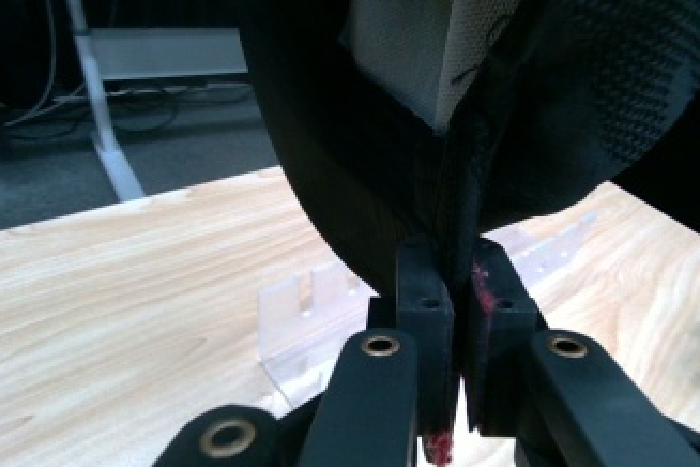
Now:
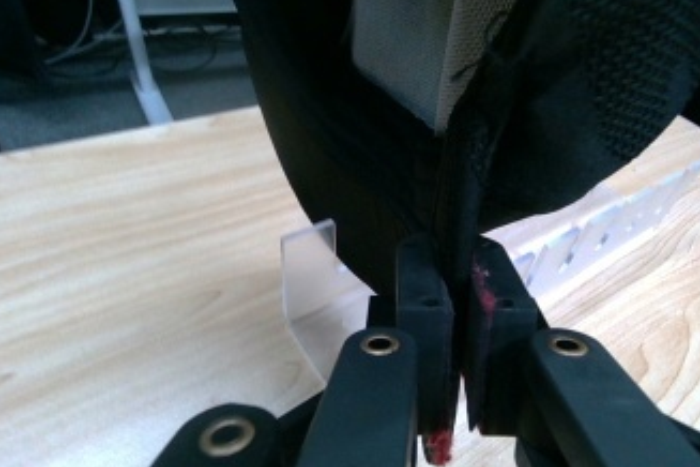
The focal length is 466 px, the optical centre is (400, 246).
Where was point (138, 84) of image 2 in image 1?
[100, 145]
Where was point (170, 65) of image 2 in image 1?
[131, 125]
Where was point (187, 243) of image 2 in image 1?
[173, 299]
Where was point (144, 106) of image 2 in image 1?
[107, 166]
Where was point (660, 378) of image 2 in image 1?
hidden
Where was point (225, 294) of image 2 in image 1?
[209, 341]
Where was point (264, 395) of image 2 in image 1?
hidden
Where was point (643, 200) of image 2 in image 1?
[546, 247]
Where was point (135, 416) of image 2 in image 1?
[139, 444]
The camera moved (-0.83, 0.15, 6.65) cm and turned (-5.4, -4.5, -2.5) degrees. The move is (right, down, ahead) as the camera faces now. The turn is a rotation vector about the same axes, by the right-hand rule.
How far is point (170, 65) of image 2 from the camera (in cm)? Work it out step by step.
In image 1: (131, 125)
Lens distortion: small
Corrected for the turn = (131, 125) rotated by (5.4, 4.5, 2.5) degrees = (177, 72)
Disparity in x = 177 - 170 = 7 px, too small to triangulate
Depth ≈ 162.7 cm
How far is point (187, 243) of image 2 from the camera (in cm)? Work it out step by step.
In image 1: (173, 299)
Lens distortion: small
Corrected for the turn = (173, 299) rotated by (5.4, 4.5, 2.5) degrees = (217, 245)
Disparity in x = 217 - 187 = 30 px
Pixels from centre = 217 - 400 = -183 px
Depth = (focal length * move right - pixels from centre * move ahead) / disparity = (466 * (-0.83) - (-183) * 6.65) / 30 = (-386.78 - (-1216.95)) / 30 = 830.17 / 30 = 27.7 cm
